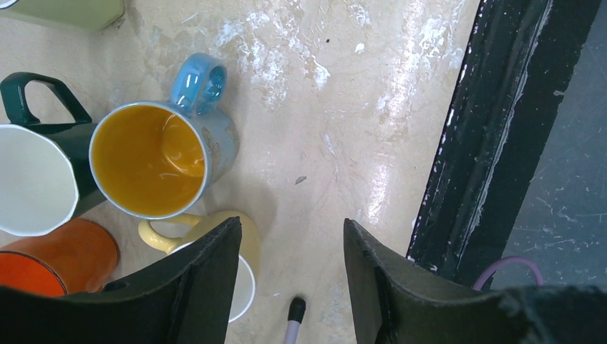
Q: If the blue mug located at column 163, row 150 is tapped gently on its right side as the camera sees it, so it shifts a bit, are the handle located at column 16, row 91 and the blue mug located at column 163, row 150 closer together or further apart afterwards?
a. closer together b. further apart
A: a. closer together
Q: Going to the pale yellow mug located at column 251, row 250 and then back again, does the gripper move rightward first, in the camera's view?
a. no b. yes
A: a. no
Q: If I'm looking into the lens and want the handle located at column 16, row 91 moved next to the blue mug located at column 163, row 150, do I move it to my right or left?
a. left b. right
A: a. left
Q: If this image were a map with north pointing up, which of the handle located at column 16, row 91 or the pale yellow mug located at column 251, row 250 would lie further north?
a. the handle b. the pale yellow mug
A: a. the handle
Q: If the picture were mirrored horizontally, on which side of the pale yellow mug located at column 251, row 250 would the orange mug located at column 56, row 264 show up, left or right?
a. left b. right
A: b. right
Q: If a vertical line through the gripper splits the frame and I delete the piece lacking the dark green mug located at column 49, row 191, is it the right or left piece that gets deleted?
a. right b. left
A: a. right
